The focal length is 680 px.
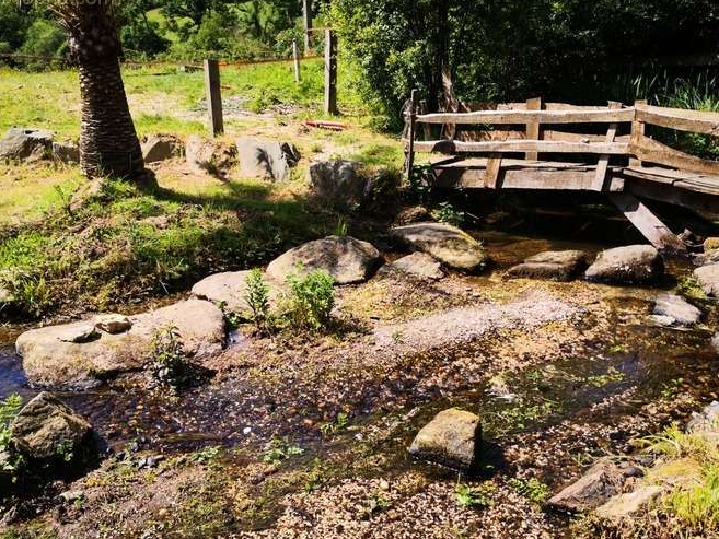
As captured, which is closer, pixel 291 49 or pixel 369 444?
pixel 369 444

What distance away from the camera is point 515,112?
1070 centimetres

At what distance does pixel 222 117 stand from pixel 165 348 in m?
8.58

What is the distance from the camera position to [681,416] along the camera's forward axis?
5813 millimetres

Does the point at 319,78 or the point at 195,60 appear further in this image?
the point at 195,60

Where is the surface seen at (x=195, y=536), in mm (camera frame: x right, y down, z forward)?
(-1131, 1840, 4643)

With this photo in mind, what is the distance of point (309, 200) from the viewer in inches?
445

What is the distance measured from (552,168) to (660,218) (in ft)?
6.76

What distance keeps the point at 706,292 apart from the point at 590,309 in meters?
1.54

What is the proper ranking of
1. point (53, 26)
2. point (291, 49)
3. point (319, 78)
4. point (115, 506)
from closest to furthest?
point (115, 506), point (319, 78), point (291, 49), point (53, 26)

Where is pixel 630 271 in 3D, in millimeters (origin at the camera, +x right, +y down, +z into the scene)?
(3509, 30, 8791)

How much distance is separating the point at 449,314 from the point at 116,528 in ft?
14.8

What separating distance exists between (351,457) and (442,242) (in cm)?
497

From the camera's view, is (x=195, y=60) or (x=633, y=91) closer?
(x=633, y=91)

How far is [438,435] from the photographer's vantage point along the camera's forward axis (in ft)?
17.4

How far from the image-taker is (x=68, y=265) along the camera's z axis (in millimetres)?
8677

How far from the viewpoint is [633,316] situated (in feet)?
25.7

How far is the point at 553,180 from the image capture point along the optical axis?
10.7m

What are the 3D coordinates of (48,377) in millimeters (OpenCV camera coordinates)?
(-3087, 1077, 6739)

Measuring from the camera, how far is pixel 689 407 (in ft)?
19.5

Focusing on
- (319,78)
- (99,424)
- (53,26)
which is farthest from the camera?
(53,26)

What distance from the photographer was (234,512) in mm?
4867

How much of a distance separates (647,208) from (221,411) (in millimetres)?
7231
